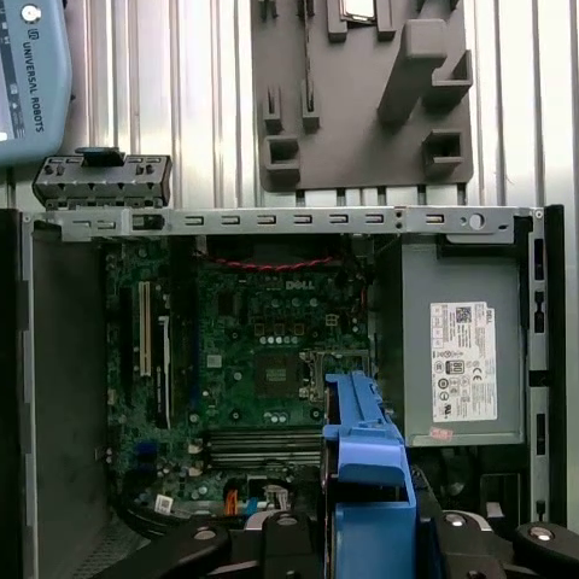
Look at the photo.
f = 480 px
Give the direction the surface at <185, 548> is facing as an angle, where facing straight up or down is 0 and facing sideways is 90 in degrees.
88
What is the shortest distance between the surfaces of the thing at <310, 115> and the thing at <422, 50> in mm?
53
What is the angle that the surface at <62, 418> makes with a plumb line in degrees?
11
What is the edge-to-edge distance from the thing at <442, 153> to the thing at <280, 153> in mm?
116
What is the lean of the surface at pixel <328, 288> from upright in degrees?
88
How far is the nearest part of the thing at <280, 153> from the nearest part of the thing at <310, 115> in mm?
20
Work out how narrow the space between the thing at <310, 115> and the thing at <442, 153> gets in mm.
98
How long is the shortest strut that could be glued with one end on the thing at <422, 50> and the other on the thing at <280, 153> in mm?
78
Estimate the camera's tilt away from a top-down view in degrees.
3
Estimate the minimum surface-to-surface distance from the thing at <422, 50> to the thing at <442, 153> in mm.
22
